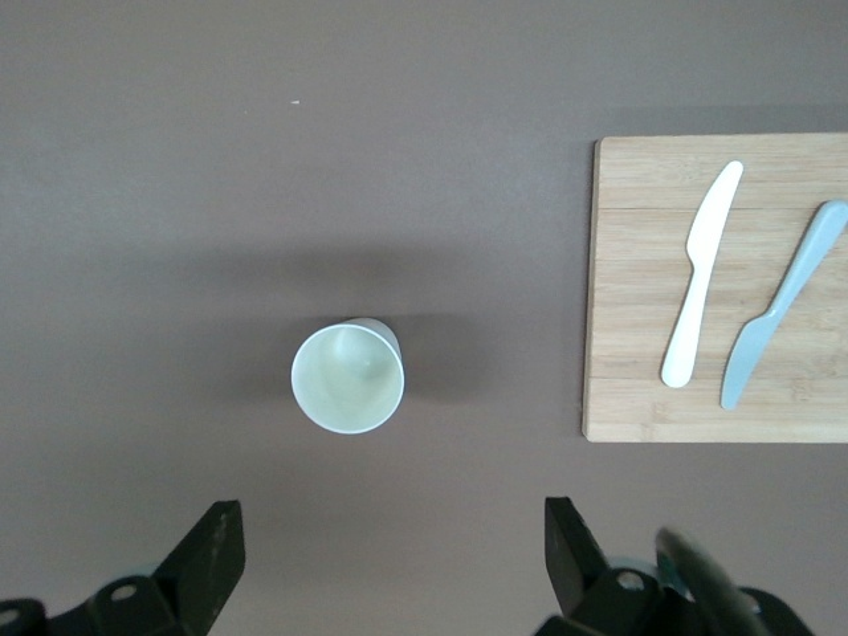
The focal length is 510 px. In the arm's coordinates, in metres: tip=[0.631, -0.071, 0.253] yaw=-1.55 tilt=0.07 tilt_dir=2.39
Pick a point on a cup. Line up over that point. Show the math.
Cup: pixel (346, 367)
Spot straight below the gripper: (426, 341)
Gap right in the image ~ -0.065 m
Gap up in the image ~ -0.021 m
Image right, in the arm's axes = (cos(yaw), sin(yaw)) = (cos(-1.55), sin(-1.55)) = (0.021, -1.000)
Image up, in the arm's axes = (-sin(yaw), cos(yaw)) = (1.000, 0.021)
Move = gap right * image right + gap up * image up = -0.065 * (0.021, -1.000) + (-0.021) * (1.000, 0.021) = (-0.022, 0.065) m
New position = tip + move = (0.631, -0.071) + (-0.022, 0.065) = (0.609, -0.006) m
Distance to move = sqrt((-0.022)**2 + 0.065**2) = 0.069 m
Lined up already (within 0.02 m)? 0.069 >= 0.02, so no
